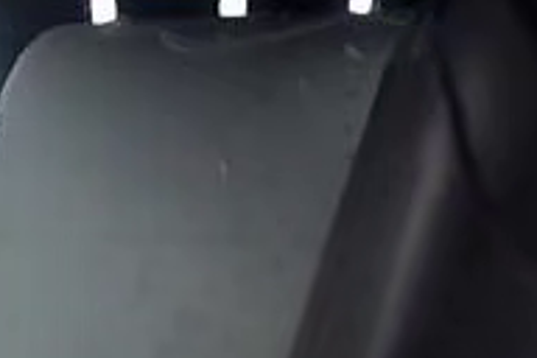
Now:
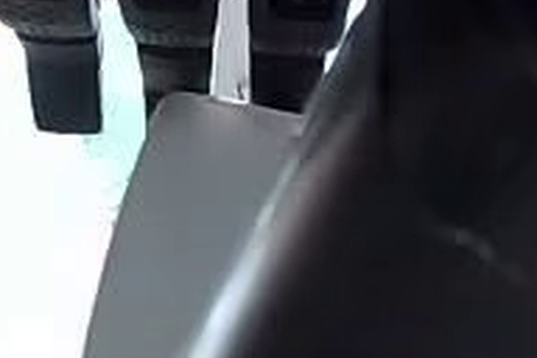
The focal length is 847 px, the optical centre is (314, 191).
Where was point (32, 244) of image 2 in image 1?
hidden
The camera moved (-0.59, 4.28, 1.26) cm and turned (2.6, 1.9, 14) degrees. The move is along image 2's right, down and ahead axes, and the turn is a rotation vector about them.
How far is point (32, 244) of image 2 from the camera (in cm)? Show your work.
In image 1: hidden, so can't triangulate
Estimated depth ≈ 17.7 cm
